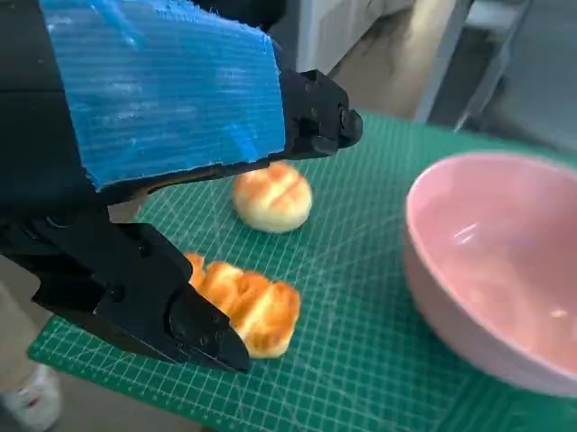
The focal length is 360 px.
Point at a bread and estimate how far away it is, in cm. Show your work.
Pixel: (273, 195)
Edges: (237, 212), (309, 187)
Apparent size = √((309 − 237)² + (212 − 187)²) = 76 px
Actual size ≈ 7.4 cm
Depth = focal length × actual size / apparent size = 360 × 7.4 / 76 = 35.1 cm
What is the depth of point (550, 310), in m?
0.295
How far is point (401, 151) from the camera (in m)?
0.451
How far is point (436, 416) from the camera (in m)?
0.248
